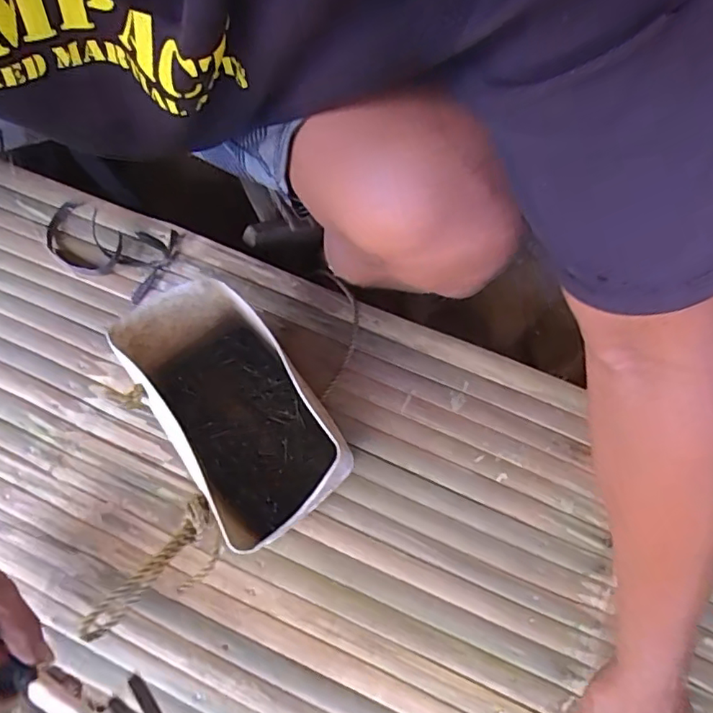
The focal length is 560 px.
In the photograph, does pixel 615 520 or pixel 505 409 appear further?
pixel 505 409

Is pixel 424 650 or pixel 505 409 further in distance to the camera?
pixel 505 409

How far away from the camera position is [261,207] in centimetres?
62.7

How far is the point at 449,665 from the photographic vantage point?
1.497ft

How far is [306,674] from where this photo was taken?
1.493ft

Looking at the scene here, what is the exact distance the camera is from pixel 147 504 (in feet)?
1.632

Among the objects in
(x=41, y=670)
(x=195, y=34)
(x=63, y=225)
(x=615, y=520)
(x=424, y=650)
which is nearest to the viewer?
(x=195, y=34)

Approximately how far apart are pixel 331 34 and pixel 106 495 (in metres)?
0.426

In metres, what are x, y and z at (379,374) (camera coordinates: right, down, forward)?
(0.022, 0.017, 0.537)

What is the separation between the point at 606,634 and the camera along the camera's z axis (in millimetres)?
460

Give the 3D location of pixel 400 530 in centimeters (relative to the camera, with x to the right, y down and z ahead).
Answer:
(3.8, 15.1, 49.1)

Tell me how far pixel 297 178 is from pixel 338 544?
0.998 feet

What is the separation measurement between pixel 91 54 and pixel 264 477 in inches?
13.14

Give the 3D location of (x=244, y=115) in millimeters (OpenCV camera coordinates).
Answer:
(-65, -141, 328)

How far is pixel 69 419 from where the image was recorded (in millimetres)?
529

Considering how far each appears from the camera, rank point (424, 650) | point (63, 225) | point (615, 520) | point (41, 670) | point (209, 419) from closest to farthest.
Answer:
point (615, 520)
point (41, 670)
point (424, 650)
point (209, 419)
point (63, 225)

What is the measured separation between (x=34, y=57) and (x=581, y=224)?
276 mm

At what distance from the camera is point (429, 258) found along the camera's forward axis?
0.961 feet

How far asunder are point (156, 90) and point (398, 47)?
0.144 meters

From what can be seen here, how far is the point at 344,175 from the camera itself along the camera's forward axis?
0.304 meters

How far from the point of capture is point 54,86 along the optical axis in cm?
30.1

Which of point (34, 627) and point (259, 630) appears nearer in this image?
point (34, 627)

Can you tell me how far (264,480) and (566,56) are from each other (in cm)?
39.7
